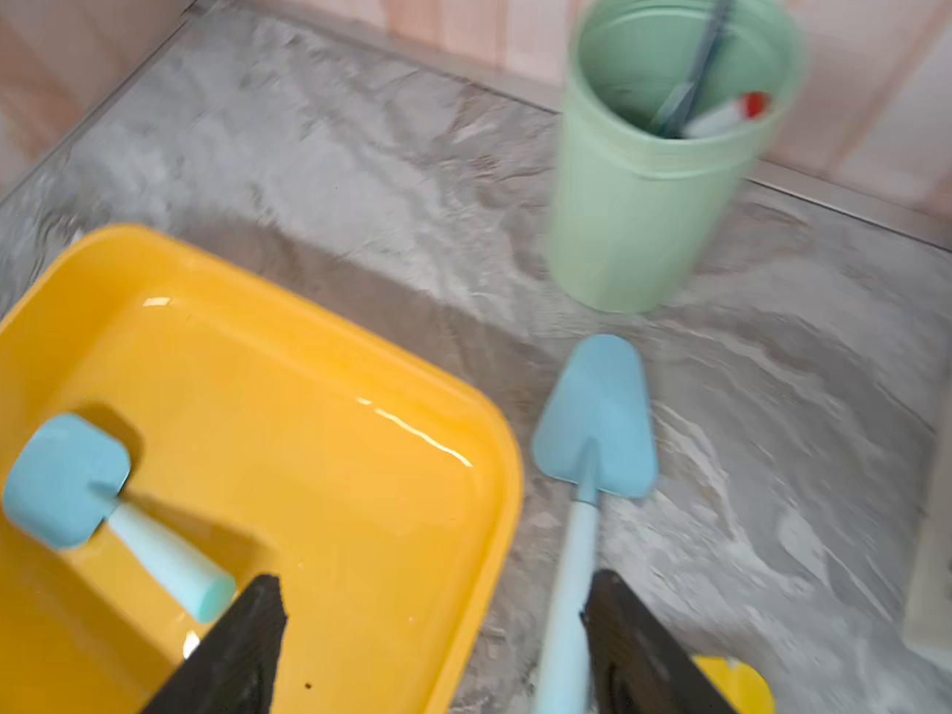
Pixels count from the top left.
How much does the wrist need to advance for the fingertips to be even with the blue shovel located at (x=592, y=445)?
~18.3 cm.
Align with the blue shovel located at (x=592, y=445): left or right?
Right.
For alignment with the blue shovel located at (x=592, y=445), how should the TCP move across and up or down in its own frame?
8.8 cm to the right; 11.3 cm down.
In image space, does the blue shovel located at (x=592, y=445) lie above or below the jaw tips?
Above.
